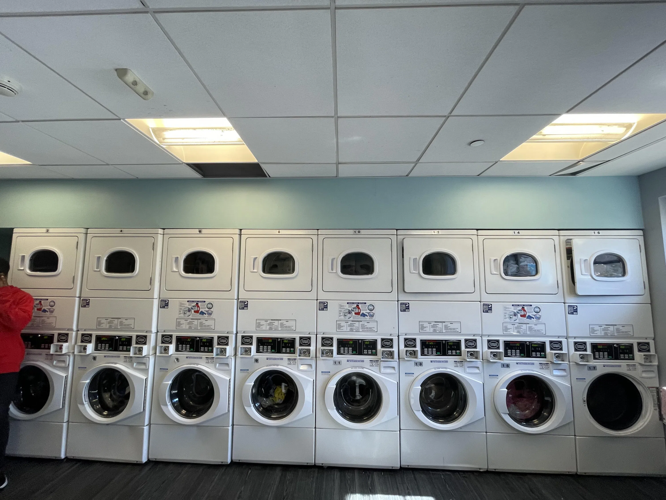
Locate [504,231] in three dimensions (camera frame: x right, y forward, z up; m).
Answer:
(1.63, 2.97, 0.18)

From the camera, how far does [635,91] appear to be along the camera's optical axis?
1661 mm

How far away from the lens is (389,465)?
9.01 feet

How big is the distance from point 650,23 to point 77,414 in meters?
4.64

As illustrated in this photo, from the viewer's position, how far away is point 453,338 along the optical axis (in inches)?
112

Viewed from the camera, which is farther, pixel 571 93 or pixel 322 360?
pixel 322 360

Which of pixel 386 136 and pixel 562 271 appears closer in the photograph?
pixel 386 136

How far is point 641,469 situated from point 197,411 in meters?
3.94

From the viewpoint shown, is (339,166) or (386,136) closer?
(386,136)

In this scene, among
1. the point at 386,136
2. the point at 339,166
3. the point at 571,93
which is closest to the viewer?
the point at 571,93

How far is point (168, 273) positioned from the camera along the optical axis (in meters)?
3.01

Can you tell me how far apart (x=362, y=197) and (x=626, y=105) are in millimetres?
1927

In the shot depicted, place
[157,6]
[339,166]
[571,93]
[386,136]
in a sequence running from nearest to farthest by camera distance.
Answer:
1. [157,6]
2. [571,93]
3. [386,136]
4. [339,166]

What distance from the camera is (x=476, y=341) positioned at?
2830mm

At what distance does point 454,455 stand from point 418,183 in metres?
2.50

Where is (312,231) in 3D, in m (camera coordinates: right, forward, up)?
(-0.19, 3.02, 0.18)

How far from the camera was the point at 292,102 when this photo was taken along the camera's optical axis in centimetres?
176

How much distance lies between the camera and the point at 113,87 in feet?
5.38

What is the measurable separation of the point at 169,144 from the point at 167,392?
218 cm

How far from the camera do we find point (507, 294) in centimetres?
288

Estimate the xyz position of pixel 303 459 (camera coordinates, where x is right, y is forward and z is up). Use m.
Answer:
(-0.26, 2.78, -1.86)

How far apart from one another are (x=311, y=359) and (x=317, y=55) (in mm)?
2381

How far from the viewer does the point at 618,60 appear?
1424mm
